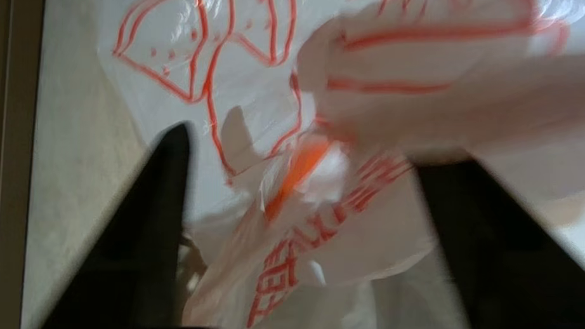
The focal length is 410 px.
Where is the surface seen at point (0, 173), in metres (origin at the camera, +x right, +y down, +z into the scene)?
(-0.233, 0.008, 0.314)

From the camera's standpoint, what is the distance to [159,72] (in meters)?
0.279

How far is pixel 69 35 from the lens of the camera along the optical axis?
0.301 metres

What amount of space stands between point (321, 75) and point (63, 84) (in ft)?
0.669

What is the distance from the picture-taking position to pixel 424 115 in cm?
22.7

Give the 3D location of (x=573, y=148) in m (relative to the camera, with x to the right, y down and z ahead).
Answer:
(0.137, -0.008, 0.212)

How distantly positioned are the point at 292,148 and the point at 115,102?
5.58 inches

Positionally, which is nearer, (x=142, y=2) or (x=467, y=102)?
(x=467, y=102)

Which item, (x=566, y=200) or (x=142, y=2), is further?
(x=142, y=2)

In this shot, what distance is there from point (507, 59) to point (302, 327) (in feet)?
0.633

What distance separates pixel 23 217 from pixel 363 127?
289 mm

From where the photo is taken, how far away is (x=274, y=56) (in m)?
0.255

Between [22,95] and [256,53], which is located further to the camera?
[22,95]

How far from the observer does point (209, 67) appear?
10.50 inches

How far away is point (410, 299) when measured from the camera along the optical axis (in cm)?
24.8

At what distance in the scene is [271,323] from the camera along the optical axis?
0.886 feet

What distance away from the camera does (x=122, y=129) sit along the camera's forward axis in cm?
29.5
